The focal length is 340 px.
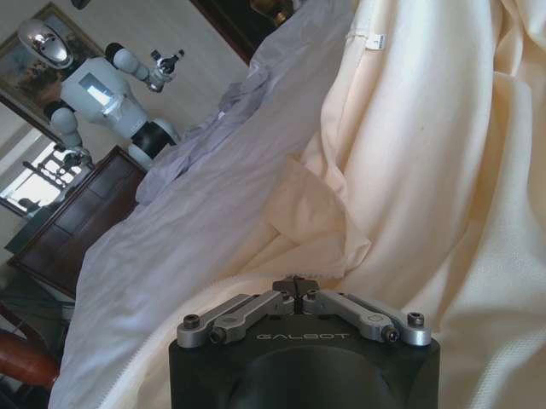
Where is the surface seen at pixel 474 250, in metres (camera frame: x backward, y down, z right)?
(-0.188, 0.023, 0.112)

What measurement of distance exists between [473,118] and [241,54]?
3.639 meters

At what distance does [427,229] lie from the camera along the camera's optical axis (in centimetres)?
22.3

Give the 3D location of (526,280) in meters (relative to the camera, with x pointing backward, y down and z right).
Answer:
(-0.151, 0.033, 0.114)

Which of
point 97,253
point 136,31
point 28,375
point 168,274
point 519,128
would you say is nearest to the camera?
point 519,128

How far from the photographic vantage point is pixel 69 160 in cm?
150.6

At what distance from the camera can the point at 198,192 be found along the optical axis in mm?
708

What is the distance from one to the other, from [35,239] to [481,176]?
2.949m

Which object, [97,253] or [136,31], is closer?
[97,253]

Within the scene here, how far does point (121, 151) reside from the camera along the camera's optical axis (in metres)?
2.694

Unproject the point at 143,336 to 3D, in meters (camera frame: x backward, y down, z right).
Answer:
(-0.439, 0.167, -0.173)

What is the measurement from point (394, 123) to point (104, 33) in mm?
3482

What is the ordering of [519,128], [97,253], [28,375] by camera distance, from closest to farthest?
[519,128]
[28,375]
[97,253]

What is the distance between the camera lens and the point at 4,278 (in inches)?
93.60

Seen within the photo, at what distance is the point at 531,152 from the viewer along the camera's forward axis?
20.6cm

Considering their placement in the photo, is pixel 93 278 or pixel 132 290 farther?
pixel 93 278

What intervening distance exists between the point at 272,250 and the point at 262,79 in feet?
2.733

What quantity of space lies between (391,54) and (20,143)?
3291 mm

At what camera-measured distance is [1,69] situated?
8.721 ft

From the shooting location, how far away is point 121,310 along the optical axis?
0.521 m

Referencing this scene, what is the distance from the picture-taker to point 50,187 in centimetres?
283.4

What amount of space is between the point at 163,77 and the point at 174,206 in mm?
1180

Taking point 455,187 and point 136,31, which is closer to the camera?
point 455,187
